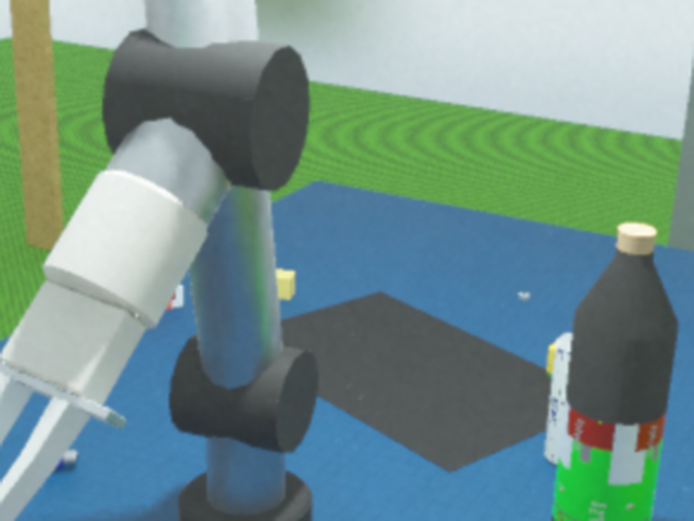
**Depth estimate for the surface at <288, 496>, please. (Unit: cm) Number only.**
111.3

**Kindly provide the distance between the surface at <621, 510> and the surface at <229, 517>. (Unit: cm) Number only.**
33.9

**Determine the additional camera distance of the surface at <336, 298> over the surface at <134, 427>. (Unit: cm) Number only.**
34.5

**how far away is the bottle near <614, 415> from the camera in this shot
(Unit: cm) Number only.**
99.7

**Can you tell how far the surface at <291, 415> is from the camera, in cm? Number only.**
105.1

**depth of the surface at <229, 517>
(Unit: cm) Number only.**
107.9

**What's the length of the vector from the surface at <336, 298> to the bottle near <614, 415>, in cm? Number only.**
69.4

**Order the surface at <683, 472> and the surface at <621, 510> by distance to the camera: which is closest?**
surface at <621, 510>

